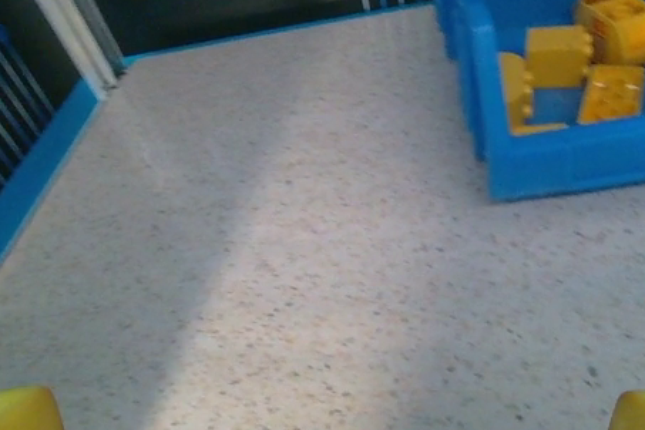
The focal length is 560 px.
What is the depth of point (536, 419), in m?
0.246
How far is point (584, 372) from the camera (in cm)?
25.5
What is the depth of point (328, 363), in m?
0.291
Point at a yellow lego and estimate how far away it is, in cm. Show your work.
Pixel: (581, 63)
Edges: (526, 56), (591, 56)
Size in pixels = 591 - 526 = 65 px
Physical size ≈ 4.3 cm
Distance = focal length × physical size / size in pixels = 560 × 4.3 / 65 = 37.0 cm
